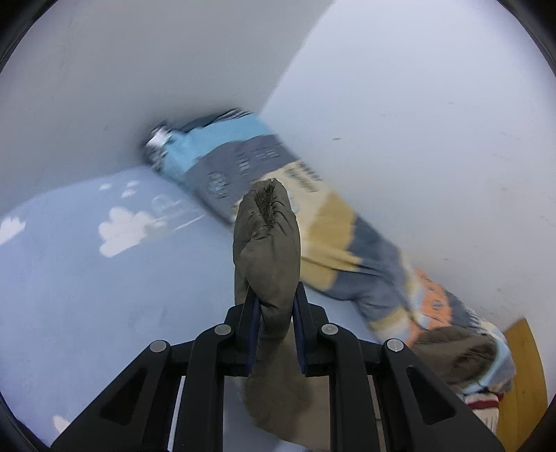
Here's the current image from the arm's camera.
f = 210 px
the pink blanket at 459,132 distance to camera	Can't see any pink blanket.
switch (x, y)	Not found.
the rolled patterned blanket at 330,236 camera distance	497 mm.
